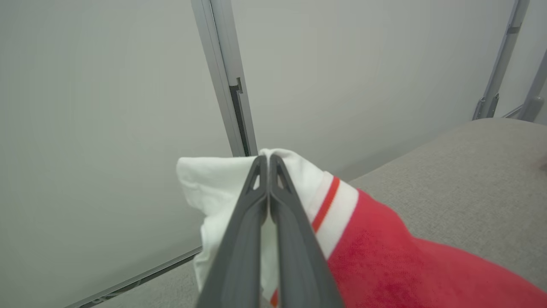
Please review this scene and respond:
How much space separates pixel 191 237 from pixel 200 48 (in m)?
0.476

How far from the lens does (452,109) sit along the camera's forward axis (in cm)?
77.7

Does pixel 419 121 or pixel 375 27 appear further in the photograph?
pixel 419 121

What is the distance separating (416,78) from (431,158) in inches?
15.63

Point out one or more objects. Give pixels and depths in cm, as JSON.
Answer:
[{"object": "grey metal post", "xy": [226, 77], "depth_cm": 42.6}]

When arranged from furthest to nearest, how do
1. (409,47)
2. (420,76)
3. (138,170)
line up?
(420,76), (409,47), (138,170)

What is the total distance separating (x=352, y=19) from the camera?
1.533 ft

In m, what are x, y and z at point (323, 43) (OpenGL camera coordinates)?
(0.114, 0.236, -0.468)

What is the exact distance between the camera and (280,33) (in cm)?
42.5

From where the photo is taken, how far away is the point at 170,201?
0.497 m

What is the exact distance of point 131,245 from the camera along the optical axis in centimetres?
50.9

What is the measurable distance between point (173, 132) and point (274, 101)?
0.232 metres

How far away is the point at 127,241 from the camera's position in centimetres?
49.9

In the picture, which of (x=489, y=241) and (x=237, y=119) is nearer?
(x=489, y=241)

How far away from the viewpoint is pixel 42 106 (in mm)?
325

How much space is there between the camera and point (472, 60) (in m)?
0.689

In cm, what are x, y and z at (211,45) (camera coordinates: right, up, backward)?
(-11.4, 19.3, -38.7)

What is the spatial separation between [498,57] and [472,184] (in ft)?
2.584
